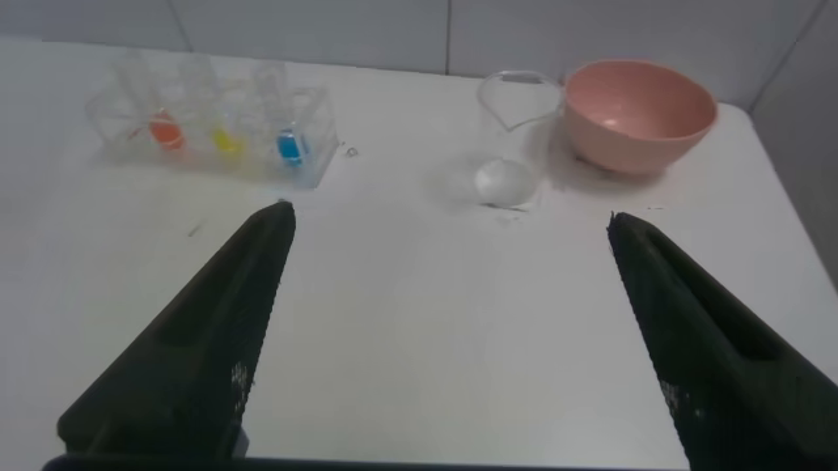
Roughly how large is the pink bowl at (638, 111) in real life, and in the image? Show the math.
Physical span ≈ 14.2 cm
Edge pixels: (566, 117), (715, 117)
Apparent span = 715 - 566 = 149 px
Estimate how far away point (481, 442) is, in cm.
29.1
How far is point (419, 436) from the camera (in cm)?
29.4
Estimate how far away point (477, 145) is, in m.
0.49
